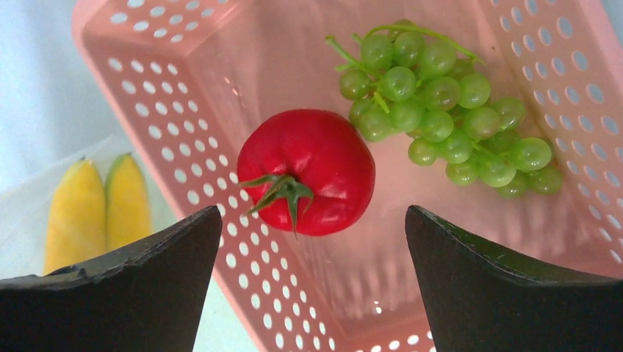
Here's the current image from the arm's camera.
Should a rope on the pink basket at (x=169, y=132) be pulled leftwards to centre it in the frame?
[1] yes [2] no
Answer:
2
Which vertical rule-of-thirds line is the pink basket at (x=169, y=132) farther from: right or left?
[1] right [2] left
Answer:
1
